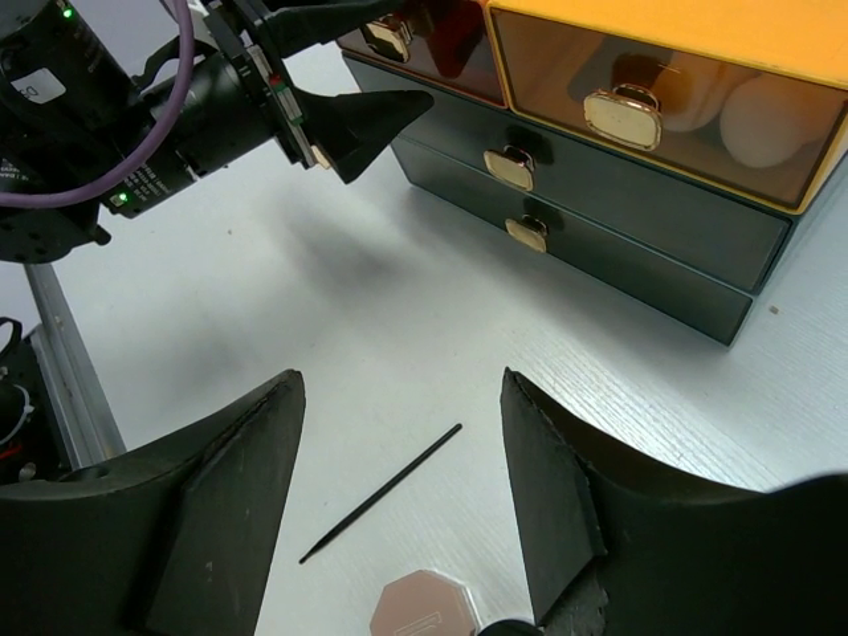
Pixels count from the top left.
> In a list sorted by increasing x-coordinate, would an object exactly at the image centre come before or after the yellow drawer @ x=722, y=92?
Before
> Someone sees this photo reflected in a mirror. Which half, left or right, should they look at to find the yellow drawer @ x=722, y=92?
Left
